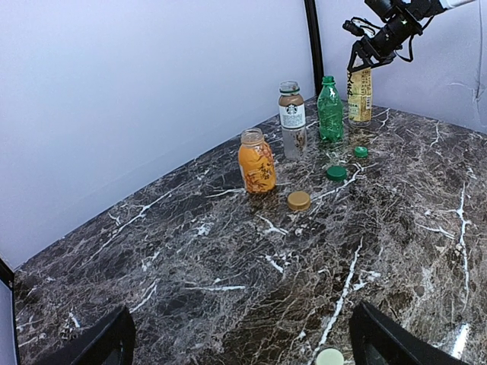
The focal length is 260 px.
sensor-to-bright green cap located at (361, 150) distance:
0.528 m
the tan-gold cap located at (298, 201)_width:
0.039 m
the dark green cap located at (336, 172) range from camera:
0.482 m
